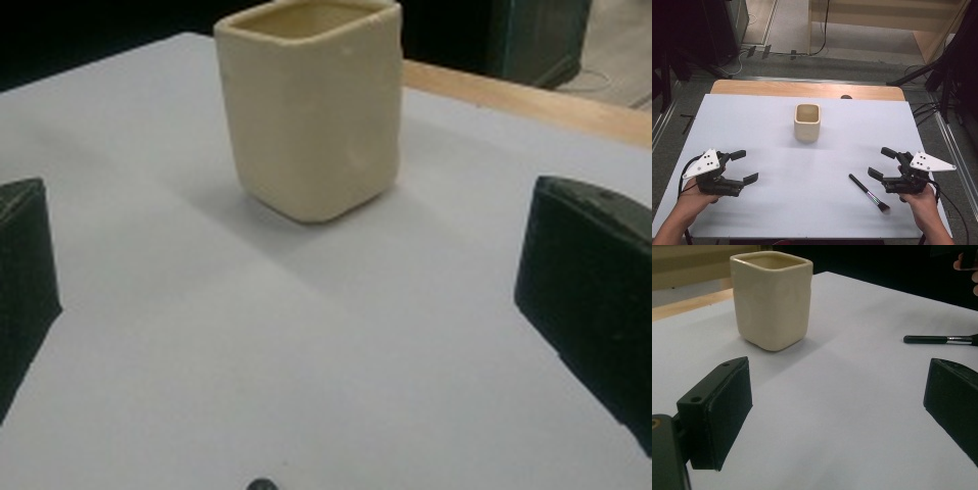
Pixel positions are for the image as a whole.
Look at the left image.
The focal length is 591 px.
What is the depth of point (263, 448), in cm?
21.8
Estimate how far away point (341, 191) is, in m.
0.323
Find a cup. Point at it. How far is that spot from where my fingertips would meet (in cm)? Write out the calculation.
Where the fingertips would meet: pixel (292, 261), depth: about 11.2 cm
Cup: pixel (315, 104), depth: about 29.0 cm
Forward = object depth - fingertip depth = 29.0 - 11.2 = 17.8 cm
Right of the fingertips: about 2.5 cm
Down from the fingertips: about -6.7 cm
Total distance = sqrt(forward^2 + right^2 + down^2) = sqrt(17.8^2 + 2.5^2 + (-6.7)^2) = 19.2 cm
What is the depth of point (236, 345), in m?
0.266
